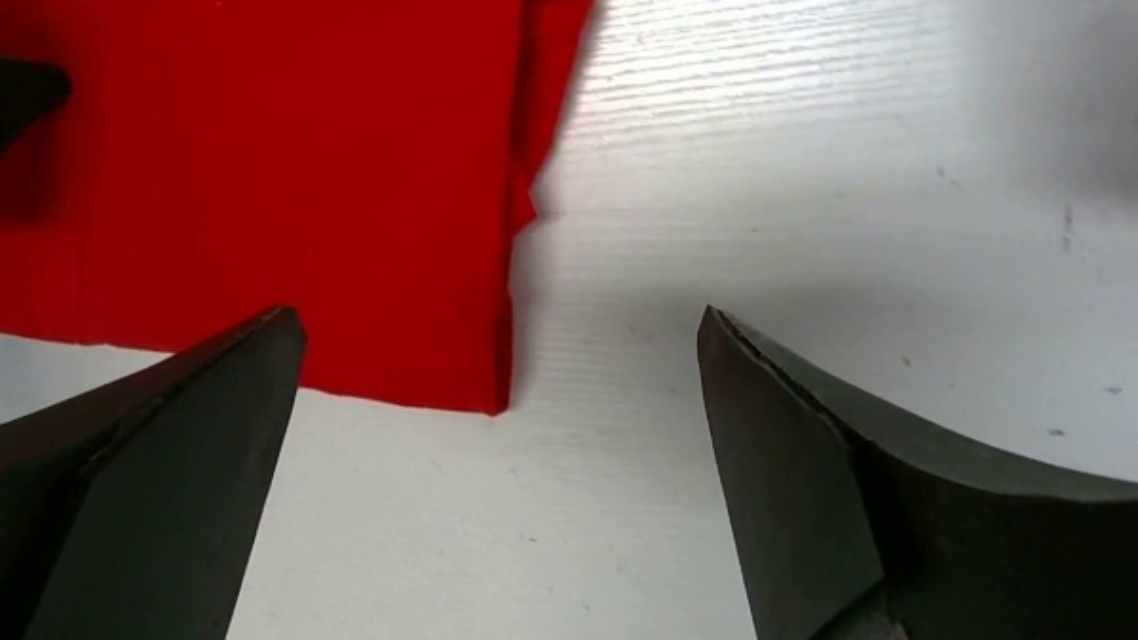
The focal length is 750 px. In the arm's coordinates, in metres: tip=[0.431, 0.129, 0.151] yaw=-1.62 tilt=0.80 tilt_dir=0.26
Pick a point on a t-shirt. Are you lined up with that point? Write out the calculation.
T-shirt: pixel (246, 80)
Spot straight below the gripper: (625, 240)
Error right in the image ≈ -0.146 m
Error up in the image ≈ 0.060 m
Image right, in the arm's axes = (cos(yaw), sin(yaw)) = (cos(-1.62), sin(-1.62)) = (-0.049, -0.999)
Image up, in the arm's axes = (-sin(yaw), cos(yaw)) = (0.999, -0.049)
Move = error right · image right + error up · image up = -0.146 · (-0.049, -0.999) + 0.060 · (0.999, -0.049) = (0.067, 0.143) m
Target = tip + move = (0.431, 0.129) + (0.067, 0.143) = (0.498, 0.272) m
Distance to move = √(0.067² + 0.143²) = 0.158 m
Lined up (within 0.02 m)? 0.158 ≥ 0.02, so no
